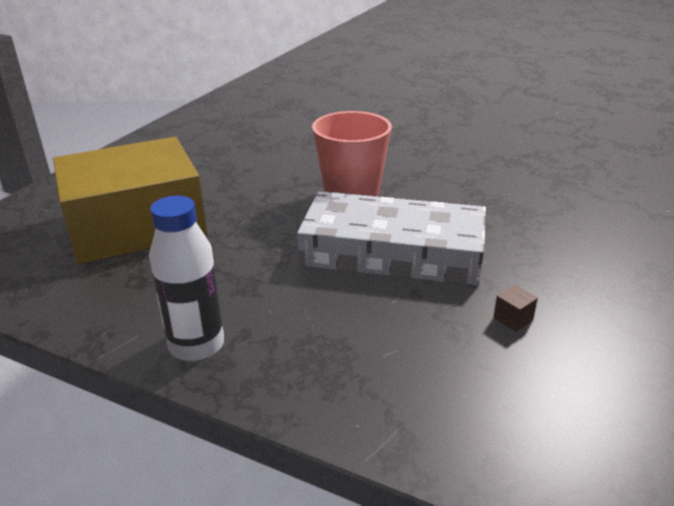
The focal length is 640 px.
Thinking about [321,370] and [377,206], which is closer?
[321,370]

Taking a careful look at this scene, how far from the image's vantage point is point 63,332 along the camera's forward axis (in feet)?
1.754

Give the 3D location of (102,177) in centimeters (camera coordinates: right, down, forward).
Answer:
(-22.8, -7.4, 62.1)

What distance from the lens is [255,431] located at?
0.444 m

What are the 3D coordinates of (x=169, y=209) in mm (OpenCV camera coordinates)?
(-118, -31, 449)

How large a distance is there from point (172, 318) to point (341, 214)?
0.682ft

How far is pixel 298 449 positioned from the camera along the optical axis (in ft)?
1.412

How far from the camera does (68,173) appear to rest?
629 mm

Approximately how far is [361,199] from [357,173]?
36 millimetres

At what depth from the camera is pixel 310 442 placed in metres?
0.435

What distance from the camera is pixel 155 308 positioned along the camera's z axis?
1.839 feet

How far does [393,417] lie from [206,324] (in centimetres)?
15.9

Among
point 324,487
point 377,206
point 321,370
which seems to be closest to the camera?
point 324,487

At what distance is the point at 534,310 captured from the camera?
534 millimetres

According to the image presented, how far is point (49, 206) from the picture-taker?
0.718 meters

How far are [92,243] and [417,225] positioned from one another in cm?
31.2

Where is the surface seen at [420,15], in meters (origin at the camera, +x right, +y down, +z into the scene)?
(0.192, -0.545, 1.459)

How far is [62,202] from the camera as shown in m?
0.582

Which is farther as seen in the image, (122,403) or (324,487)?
(122,403)

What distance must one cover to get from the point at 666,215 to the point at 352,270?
35.9cm

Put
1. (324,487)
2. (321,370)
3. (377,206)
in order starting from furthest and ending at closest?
1. (377,206)
2. (321,370)
3. (324,487)

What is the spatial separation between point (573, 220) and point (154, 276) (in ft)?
1.459
